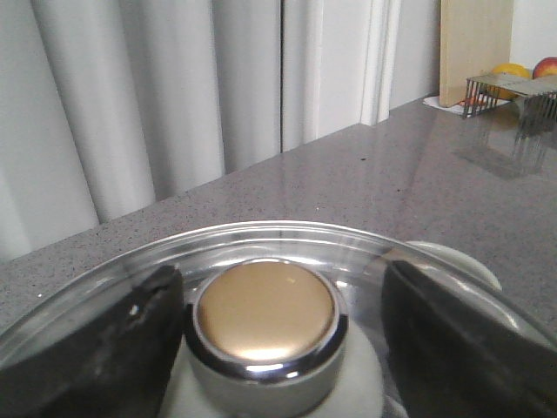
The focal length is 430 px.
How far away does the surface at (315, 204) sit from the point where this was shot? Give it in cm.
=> Around 53.7 cm
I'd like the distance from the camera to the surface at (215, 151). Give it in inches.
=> Around 23.4 in
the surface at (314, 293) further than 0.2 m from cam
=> No
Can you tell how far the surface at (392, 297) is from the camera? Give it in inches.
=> Around 4.1 in
